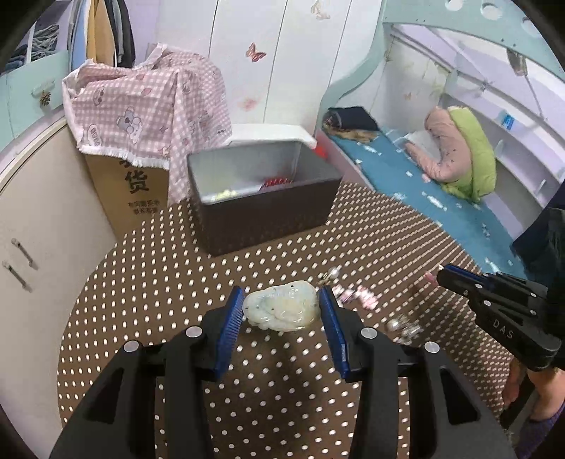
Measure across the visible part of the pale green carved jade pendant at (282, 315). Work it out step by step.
Actual size ≈ 2.8 cm
Opposite edges: (276, 285), (286, 332)
Size in the image = sqrt((286 - 276)^2 + (332 - 285)^2) = 48 px
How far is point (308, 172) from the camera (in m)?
0.266
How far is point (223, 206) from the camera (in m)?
0.167
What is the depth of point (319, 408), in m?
0.126
